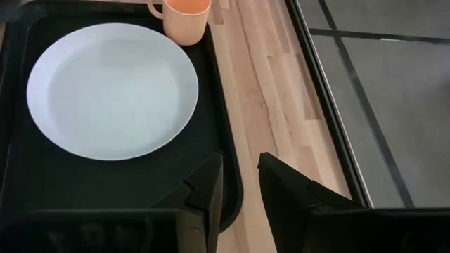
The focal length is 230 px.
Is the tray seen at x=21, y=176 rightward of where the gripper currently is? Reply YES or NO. NO
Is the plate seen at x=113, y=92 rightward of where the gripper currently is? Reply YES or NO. NO
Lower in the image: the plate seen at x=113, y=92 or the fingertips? the fingertips
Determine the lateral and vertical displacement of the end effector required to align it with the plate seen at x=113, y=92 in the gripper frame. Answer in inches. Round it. left by 8 inches; down by 1 inch
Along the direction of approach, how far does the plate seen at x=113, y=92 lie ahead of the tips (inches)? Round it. 11 inches
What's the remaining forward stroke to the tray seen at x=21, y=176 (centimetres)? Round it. 18 centimetres
